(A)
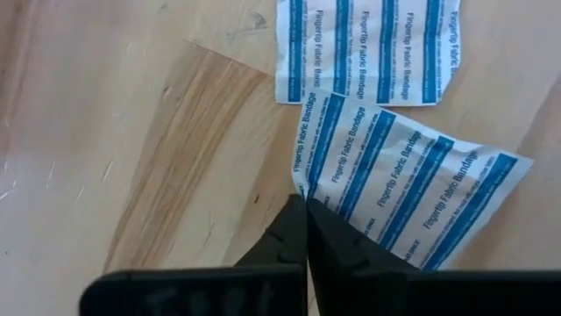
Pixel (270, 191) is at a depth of 9 cm.
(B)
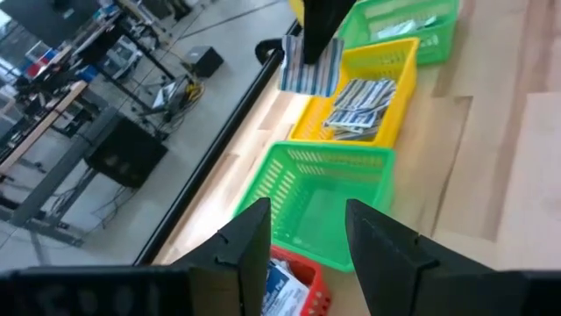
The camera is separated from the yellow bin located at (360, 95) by 36 cm.
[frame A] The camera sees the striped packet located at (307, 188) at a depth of 9 cm.
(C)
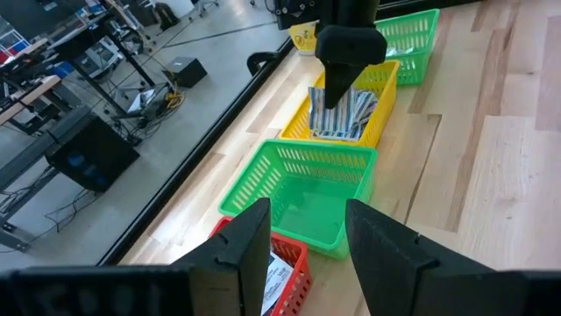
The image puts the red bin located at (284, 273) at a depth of 25 cm.
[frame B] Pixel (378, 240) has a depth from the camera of 8 cm.
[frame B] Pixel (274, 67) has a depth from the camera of 57 cm.
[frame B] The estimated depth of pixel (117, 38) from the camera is 299 cm.
